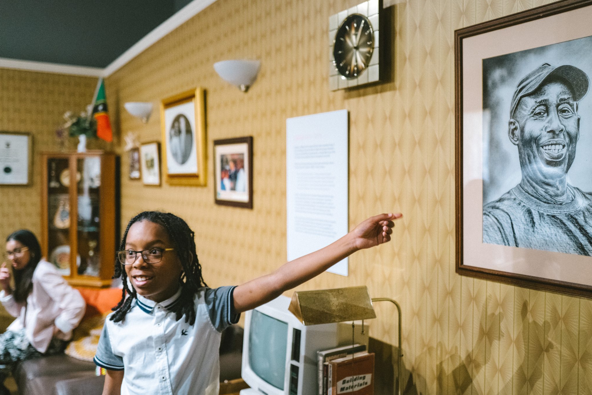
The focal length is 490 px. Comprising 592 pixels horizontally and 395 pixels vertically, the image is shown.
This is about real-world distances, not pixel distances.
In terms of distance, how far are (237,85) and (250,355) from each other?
155 cm

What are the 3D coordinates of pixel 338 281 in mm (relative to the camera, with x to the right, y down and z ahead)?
(195, 388, 2265)

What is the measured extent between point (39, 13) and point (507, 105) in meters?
4.84

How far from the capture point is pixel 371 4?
1945 mm

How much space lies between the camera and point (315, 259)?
1338 mm

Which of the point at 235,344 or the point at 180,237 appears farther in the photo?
the point at 235,344

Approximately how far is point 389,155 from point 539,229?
67 centimetres

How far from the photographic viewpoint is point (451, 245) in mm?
1717

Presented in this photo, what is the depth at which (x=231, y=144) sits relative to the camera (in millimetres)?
3071

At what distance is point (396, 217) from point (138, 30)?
4.63 m

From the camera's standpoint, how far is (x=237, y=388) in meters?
2.14

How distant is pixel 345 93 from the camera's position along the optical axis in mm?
2177

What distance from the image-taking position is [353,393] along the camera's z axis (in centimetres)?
174

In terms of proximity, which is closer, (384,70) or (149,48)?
(384,70)

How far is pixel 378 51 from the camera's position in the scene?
191cm

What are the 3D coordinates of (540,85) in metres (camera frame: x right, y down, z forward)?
(0.71, -0.32, 1.42)

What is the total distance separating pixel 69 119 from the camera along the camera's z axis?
5449mm

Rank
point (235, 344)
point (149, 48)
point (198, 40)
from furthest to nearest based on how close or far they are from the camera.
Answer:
point (149, 48) → point (198, 40) → point (235, 344)

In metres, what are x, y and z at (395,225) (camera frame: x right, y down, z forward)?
(0.39, 0.11, 1.92)

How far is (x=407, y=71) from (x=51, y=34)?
14.6ft

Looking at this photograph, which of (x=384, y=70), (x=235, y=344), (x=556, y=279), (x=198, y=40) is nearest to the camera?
(x=556, y=279)

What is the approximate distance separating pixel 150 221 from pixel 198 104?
2.02m

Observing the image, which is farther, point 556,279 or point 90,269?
point 90,269
